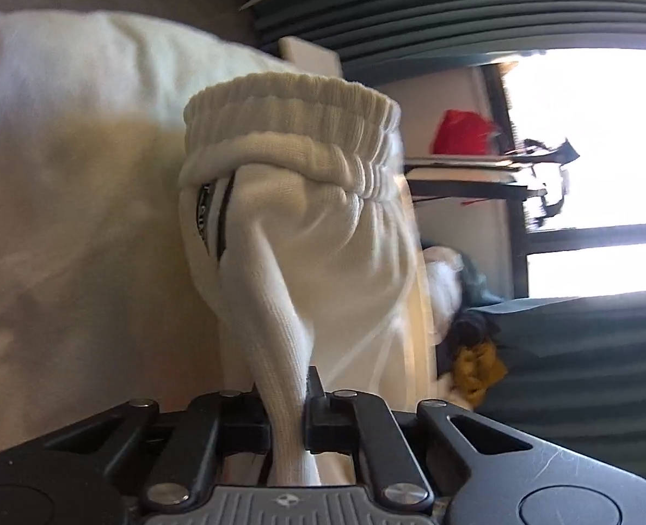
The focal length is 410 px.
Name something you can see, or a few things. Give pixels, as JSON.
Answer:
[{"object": "white pants", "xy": [306, 237]}]

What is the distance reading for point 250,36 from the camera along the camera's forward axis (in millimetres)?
1548

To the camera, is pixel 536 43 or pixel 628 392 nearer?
pixel 536 43

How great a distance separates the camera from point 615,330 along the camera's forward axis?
1376mm

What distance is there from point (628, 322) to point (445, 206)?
946 mm

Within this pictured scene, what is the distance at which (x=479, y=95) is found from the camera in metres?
1.455

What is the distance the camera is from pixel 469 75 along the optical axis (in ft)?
4.734

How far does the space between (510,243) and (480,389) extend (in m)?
0.668

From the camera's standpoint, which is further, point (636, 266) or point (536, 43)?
point (636, 266)

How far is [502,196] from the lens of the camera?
2.811ft

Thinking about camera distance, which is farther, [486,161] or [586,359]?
[586,359]

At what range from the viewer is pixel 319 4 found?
1.450m

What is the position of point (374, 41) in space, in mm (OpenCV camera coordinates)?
(220, -880, 1452)

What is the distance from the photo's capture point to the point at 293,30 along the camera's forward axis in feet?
5.048

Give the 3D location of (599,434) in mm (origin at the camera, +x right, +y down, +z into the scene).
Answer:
(1395, 823, 1544)

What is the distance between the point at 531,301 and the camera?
1462mm

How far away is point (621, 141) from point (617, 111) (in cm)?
13.2

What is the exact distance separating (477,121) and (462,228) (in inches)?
18.18
